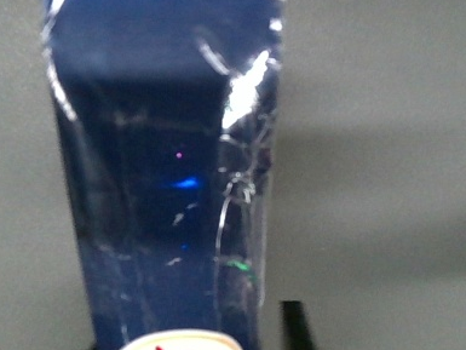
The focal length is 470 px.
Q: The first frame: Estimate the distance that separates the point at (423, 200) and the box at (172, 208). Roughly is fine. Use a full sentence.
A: The box at (172, 208) lies at a distance from the point at (423, 200) of about 229 millimetres.
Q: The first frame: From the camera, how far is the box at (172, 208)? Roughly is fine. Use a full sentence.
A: The picture puts the box at (172, 208) at a depth of 87 millimetres.
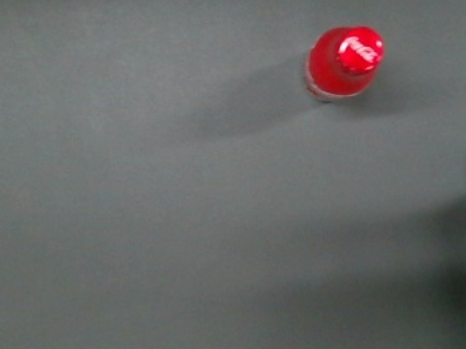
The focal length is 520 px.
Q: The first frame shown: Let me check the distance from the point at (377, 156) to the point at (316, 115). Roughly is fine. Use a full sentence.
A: From the point at (377, 156) to the point at (316, 115) it is 44 millimetres.
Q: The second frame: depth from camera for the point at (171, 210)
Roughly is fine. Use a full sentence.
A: The depth of the point at (171, 210) is 504 millimetres.
